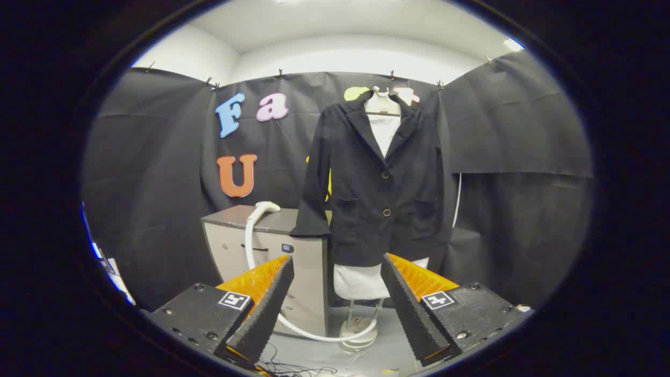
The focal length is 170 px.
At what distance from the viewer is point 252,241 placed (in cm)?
54.2

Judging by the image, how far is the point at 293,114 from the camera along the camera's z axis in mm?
948

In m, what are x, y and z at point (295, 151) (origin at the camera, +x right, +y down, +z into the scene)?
(-0.230, -0.245, 0.968)

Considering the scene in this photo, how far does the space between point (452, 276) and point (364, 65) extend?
1844mm

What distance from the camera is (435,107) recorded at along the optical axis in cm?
100.8

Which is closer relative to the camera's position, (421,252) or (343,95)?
(421,252)

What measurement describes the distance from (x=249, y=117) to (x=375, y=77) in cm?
92.1

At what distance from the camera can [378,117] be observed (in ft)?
1.761

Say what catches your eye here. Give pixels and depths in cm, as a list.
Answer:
- black blazer (380, 187): 50.8 cm
- white mannequin torso (362, 281): 47.4 cm
- black-draped block (466, 252): 77.9 cm
- grey cabinet (270, 246): 54.1 cm

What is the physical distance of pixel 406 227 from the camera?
497mm

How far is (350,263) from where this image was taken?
1.550 ft

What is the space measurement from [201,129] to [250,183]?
63.0cm

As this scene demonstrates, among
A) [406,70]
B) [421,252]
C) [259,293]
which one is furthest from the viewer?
[406,70]

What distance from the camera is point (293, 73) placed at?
35.72 inches

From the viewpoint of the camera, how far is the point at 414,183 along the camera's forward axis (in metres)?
0.507

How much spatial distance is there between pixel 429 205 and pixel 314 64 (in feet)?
4.156

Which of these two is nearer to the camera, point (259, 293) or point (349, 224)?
point (259, 293)

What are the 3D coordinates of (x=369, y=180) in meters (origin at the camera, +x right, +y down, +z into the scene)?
(0.101, -0.029, 0.509)
